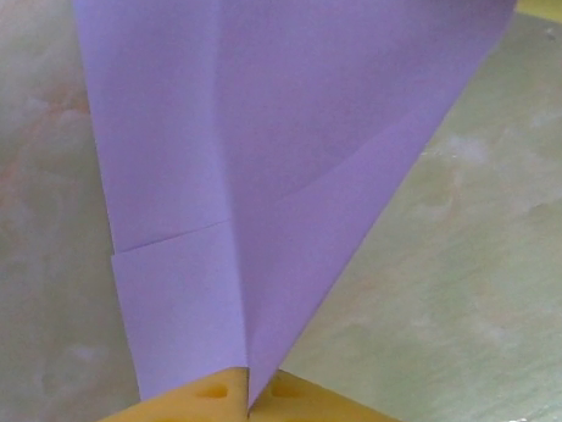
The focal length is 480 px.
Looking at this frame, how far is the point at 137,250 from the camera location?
118mm

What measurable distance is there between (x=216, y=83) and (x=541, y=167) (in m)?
0.078

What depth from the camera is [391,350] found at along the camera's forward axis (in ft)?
0.362

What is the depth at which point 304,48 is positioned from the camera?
0.391 feet

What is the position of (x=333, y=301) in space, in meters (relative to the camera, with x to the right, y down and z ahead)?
(0.012, 0.021, 0.113)

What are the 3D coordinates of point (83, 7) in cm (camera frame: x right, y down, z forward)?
(-5.4, -5.5, 12.6)

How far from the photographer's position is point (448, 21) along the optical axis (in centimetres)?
11.7

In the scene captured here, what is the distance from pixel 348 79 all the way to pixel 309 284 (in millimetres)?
50

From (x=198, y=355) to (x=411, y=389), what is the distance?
1.94 inches

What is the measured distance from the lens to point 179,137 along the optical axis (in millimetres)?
119

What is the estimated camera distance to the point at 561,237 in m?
0.110

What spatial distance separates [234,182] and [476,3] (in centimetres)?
7.1

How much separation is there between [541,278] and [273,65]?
0.079 meters

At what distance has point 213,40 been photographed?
120 millimetres

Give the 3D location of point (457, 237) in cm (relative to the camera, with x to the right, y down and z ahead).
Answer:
(4.0, 0.6, 11.2)

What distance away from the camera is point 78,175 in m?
0.122

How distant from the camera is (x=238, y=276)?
114mm

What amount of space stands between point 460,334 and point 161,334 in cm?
6.9
